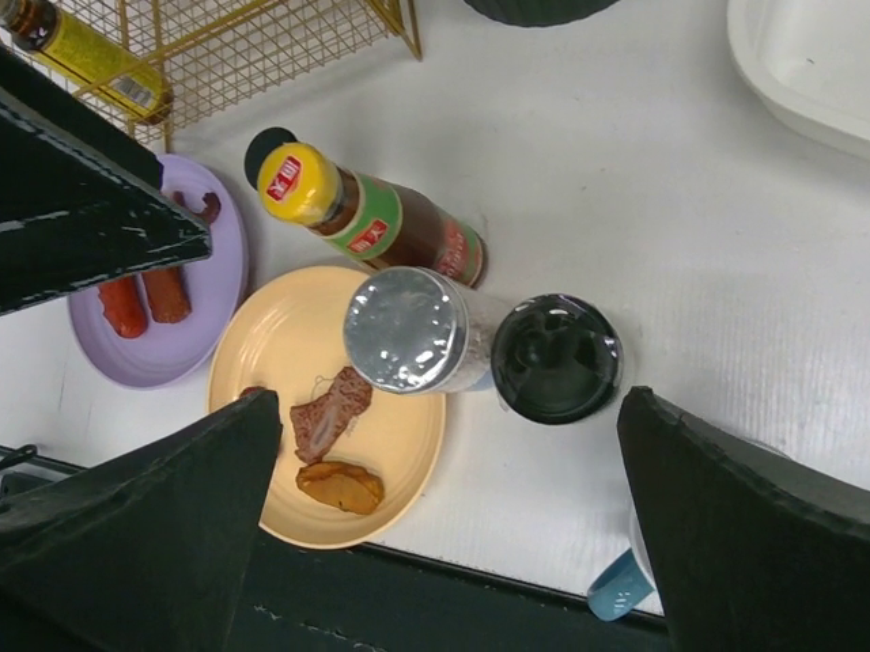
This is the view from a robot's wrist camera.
Operator: If the gripper moves right in the camera's view, relative to the black-lidded cup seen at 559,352 is it heading toward it or away from it? Answer in JSON.
Robot: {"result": "toward it"}
Operator: Answer true or false: the dark spice jar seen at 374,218 is to the left of the mug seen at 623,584. Answer in JSON.
Robot: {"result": "true"}
Operator: Starting at the mug in the picture, which direction, left or right, leads horizontally to the dark spice jar? Answer in JSON.
Robot: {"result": "left"}
Operator: When the gripper slides sideways to push the black-lidded cup, which side of the gripper leads, right or left, from the camera's view? Answer in JSON.
Robot: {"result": "right"}
Operator: With a dark bar growing down from the image's top, would the dark spice jar stay uncovered longer than the mug? Answer in JSON.
Robot: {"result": "no"}
Operator: If the yellow plate seen at 282,345 slid sideways at a constant speed, which way, left or right, would get it out of the photo sooner? Answer in JSON.
Robot: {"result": "left"}
